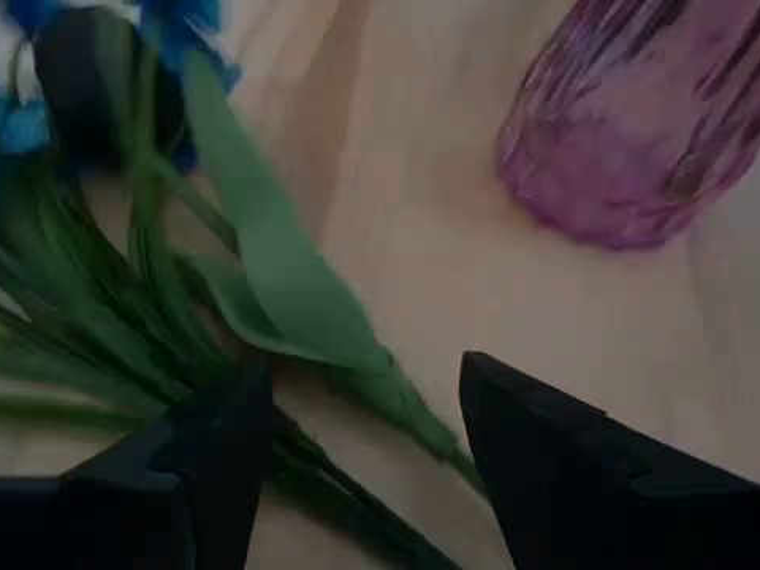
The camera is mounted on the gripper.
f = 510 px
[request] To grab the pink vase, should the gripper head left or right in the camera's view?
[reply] right
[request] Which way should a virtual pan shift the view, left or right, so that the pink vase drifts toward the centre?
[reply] right
